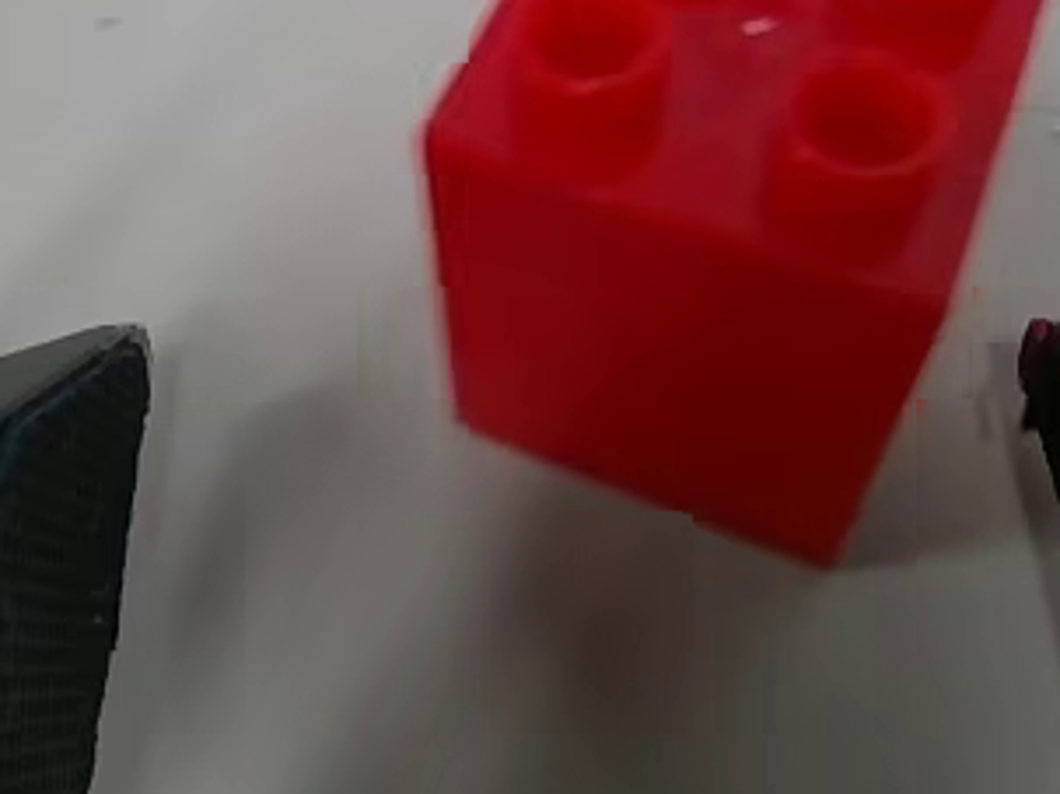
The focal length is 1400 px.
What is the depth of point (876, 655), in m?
0.095
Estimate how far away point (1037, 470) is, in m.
0.102
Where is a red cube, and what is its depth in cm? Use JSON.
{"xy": [715, 134], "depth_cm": 7.9}
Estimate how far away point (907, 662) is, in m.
0.094
